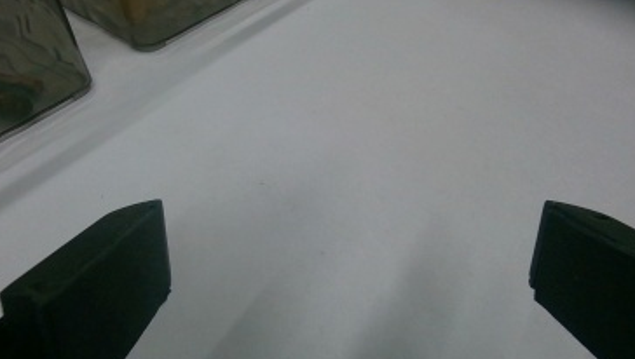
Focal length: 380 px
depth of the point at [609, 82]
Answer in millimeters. It's about 238 mm away.
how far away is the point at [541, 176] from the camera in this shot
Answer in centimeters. That's 18.1 cm.
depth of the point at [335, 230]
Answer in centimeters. 14.9 cm from the camera.
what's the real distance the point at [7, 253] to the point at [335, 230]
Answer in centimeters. Just about 11.6 cm.
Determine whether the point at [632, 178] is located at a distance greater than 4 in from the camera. yes
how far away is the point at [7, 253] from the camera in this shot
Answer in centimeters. The camera is 12.8 cm from the point at [7, 253].
